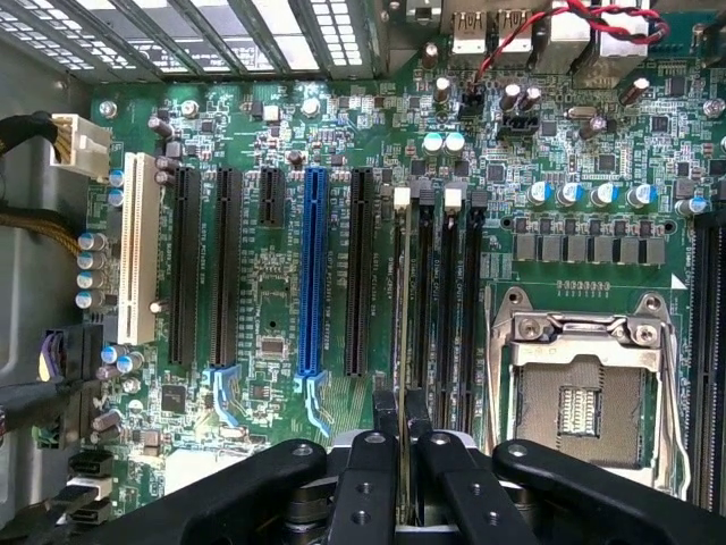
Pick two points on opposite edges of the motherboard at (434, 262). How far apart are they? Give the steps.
True size ≈ 26.9 cm
Endpoints: (82, 272), (693, 255)
Size in the image = √((693 - 82)² + (272 - 255)²) = 611 px
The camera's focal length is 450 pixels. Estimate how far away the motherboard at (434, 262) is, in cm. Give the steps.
Depth = focal length × true size / size in the image = 450 × 26.9 / 611 = 19.8 cm
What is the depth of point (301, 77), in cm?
20.2
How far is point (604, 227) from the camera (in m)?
0.19
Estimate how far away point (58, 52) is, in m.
0.18
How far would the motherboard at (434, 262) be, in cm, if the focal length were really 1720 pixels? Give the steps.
Depth = focal length × true size / size in the image = 1720 × 26.9 / 611 = 75.7 cm
